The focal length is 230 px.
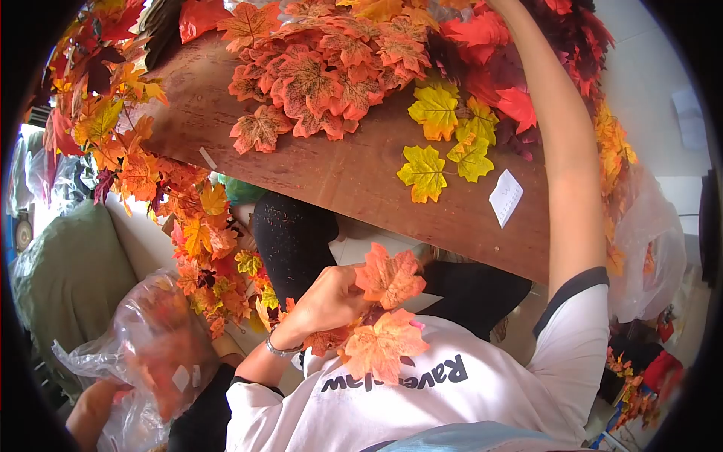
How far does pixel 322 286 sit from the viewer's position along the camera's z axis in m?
0.249

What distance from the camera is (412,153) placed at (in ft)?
1.182

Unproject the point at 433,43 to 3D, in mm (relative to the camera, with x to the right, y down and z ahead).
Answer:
(115, -300, 279)

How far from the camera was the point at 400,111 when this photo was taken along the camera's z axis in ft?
1.163

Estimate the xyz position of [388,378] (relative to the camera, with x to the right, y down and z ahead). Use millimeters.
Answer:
(25, 152, 198)

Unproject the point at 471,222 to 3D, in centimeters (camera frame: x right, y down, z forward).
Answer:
(19.3, -0.8, 38.3)

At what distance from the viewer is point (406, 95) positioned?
355mm

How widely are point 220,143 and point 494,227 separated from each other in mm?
516

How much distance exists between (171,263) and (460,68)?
1189 mm

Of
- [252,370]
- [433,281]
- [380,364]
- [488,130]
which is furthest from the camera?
[433,281]

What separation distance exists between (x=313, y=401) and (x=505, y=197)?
1.497 feet

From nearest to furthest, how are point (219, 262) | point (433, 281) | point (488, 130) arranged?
point (488, 130) → point (433, 281) → point (219, 262)

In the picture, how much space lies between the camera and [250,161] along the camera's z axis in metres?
0.334

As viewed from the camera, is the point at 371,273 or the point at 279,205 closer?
the point at 371,273

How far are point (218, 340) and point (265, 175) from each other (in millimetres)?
837

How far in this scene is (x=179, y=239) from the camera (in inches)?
25.23

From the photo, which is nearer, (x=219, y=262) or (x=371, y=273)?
(x=371, y=273)

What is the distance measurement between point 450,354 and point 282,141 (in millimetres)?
378

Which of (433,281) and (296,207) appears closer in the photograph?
(296,207)

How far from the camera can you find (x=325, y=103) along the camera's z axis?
0.938ft

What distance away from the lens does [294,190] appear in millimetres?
343

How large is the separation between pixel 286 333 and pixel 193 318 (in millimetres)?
834

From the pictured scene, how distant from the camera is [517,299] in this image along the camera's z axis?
0.464 m
